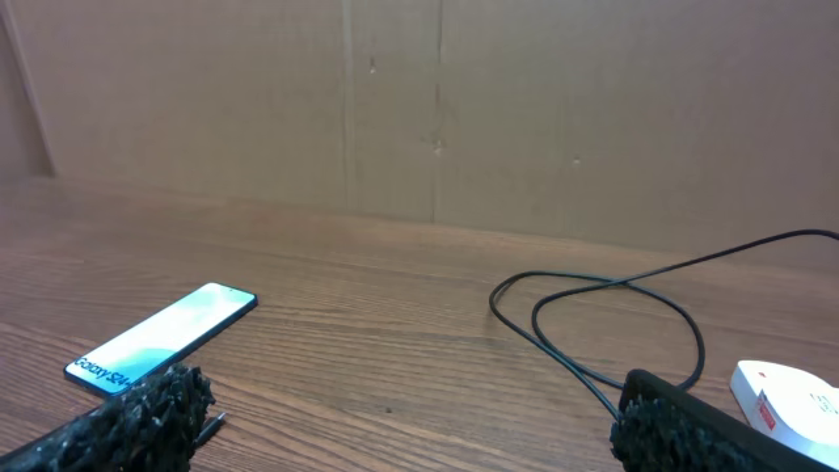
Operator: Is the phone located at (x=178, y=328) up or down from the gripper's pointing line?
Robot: down
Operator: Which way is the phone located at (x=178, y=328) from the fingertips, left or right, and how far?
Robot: left by 230 mm
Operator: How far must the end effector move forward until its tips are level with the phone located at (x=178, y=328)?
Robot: 260 mm
